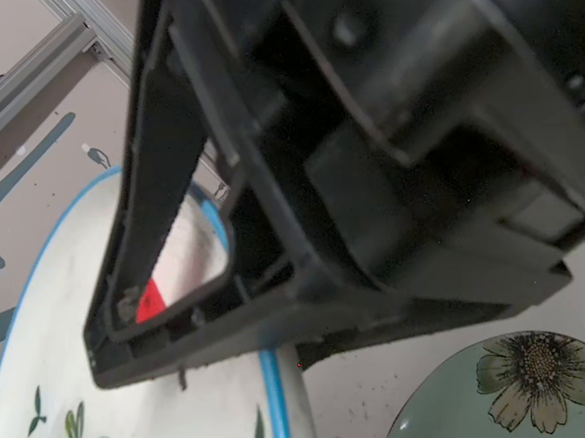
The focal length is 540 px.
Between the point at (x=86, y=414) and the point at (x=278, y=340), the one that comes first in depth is the point at (x=278, y=340).
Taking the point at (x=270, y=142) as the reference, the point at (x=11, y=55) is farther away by 0.583m.
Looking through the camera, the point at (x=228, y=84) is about 0.074m away.
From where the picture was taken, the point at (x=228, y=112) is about 0.073m away.
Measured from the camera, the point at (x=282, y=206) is 0.067m away.
